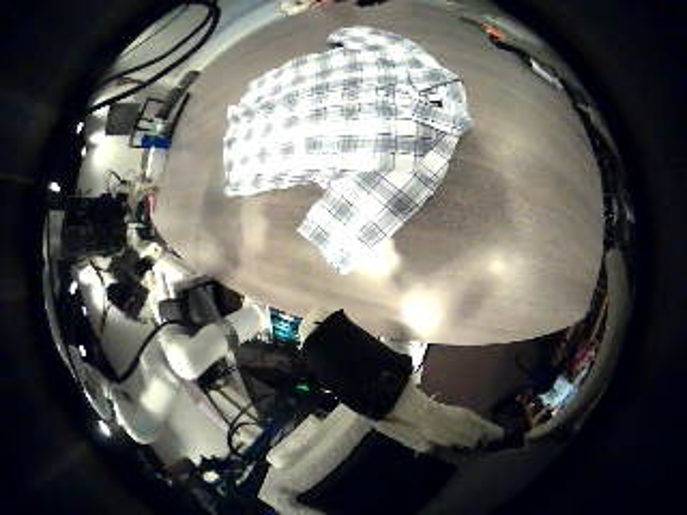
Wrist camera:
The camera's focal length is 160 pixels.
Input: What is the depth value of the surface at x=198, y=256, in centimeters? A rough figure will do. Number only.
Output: 47
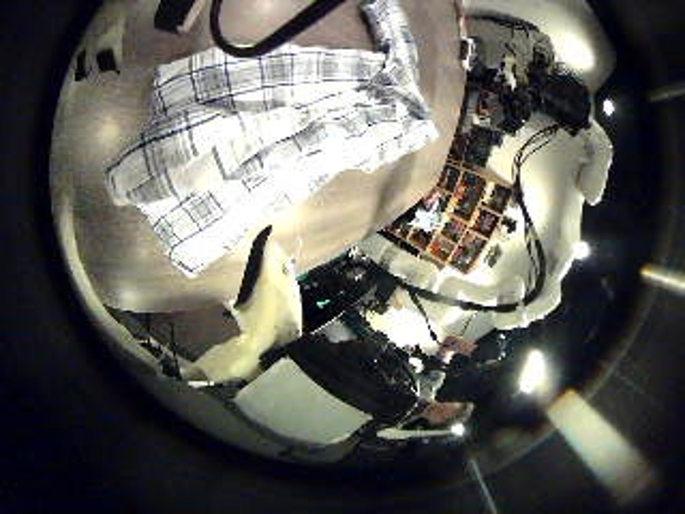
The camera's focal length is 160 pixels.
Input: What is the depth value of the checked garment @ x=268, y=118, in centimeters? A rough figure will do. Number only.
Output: 10
